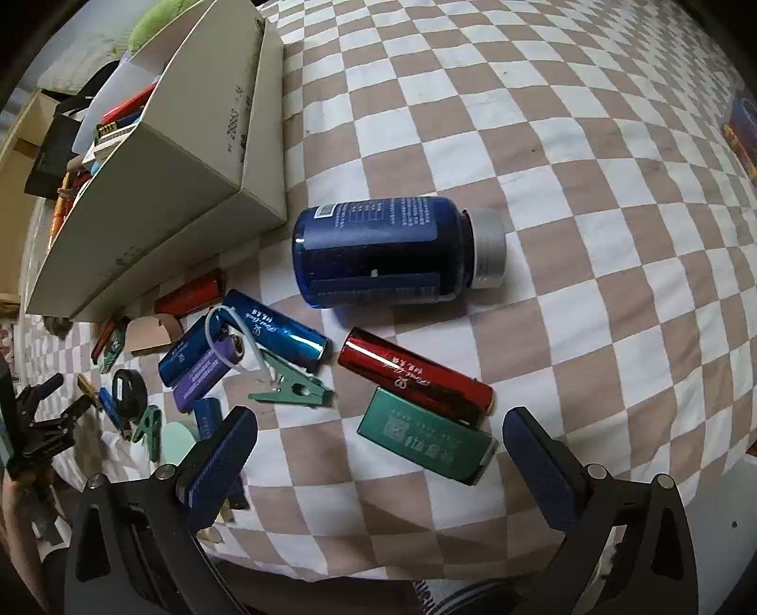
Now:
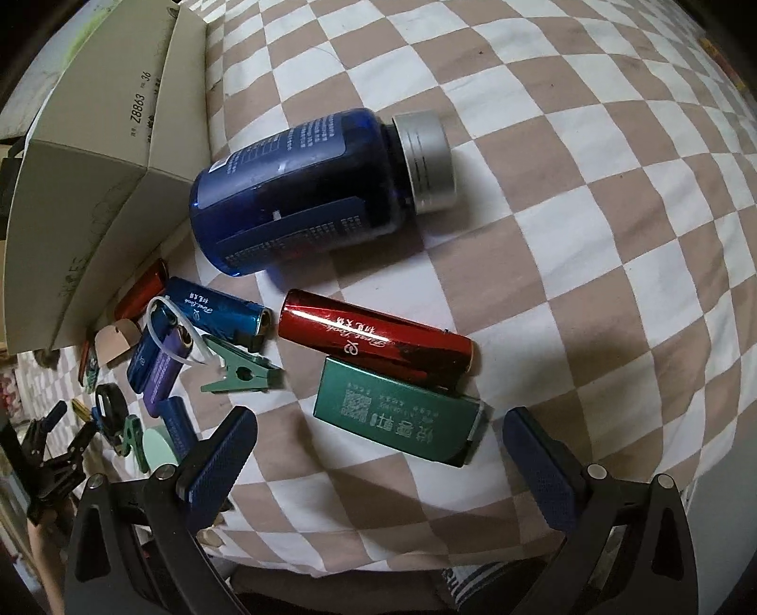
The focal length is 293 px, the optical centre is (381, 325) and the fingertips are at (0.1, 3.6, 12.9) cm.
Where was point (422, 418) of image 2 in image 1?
[447, 444]
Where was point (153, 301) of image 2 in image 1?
[215, 308]
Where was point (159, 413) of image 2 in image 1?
[191, 410]
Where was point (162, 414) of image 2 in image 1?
[196, 411]
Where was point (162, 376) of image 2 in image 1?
[204, 377]
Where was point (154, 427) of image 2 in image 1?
[180, 422]
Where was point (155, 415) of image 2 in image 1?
[185, 410]
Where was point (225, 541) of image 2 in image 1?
[226, 539]
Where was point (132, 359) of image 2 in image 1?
[168, 353]
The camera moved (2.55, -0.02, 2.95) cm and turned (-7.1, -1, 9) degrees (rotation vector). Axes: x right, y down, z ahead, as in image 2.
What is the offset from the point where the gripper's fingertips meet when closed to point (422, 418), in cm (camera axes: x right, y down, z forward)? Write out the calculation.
Same point in image 1: (447, 444)
Lens distortion: too large to triangulate
Depth by eye ≈ 10.0 cm
Right of the camera ≈ 1.5 cm
Down from the camera ≈ 3.3 cm
Offset = (right, down, depth) - fingertips = (1.5, 3.3, 10.0) - (0.1, 3.6, 12.9) = (1.4, -0.3, -2.9) cm
Between the fingers? maybe
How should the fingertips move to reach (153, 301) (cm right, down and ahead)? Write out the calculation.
Same point in image 1: (215, 308)
Lens distortion: too large to triangulate
Depth by eye ≈ 13.6 cm
Right of the camera ≈ -13.7 cm
Down from the camera ≈ -1.5 cm
Offset = (right, down, depth) - fingertips = (-13.7, -1.5, 13.6) - (0.1, 3.6, 12.9) = (-13.8, -5.1, 0.7) cm
Between the fingers? no
